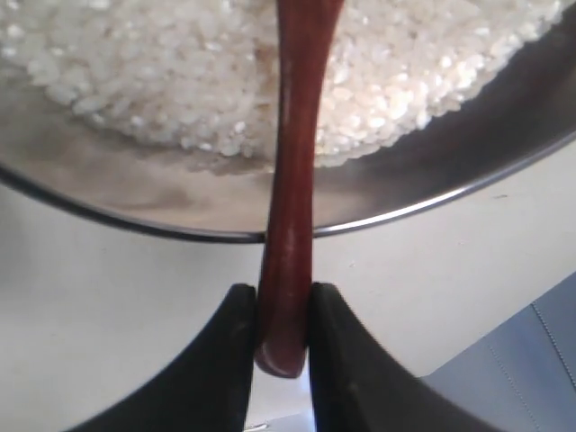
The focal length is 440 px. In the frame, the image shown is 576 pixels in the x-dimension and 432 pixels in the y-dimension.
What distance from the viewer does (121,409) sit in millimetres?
64

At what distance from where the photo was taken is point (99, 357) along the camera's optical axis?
0.306m

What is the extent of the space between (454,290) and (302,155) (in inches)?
12.03

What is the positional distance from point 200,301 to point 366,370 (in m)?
0.209

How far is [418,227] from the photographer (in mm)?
257

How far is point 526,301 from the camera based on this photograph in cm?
42.1

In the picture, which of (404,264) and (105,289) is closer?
(105,289)

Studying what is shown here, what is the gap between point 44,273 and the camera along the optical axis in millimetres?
212

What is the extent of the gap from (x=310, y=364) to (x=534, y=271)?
315mm

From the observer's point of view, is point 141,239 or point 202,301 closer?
point 141,239

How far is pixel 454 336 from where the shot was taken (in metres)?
0.464

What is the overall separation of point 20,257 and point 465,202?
223mm

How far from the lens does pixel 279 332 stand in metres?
0.105

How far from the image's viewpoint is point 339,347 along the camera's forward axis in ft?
0.277

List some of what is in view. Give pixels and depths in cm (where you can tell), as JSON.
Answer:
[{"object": "reddish-brown spoon", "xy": [292, 199], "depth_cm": 9.3}, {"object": "rice", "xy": [161, 72]}]

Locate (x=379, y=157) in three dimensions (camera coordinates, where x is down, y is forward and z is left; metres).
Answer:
(-0.011, 0.122, -0.025)

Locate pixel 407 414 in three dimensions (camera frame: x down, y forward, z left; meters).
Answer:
(0.031, 0.063, -0.017)

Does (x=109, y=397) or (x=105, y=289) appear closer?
(x=105, y=289)
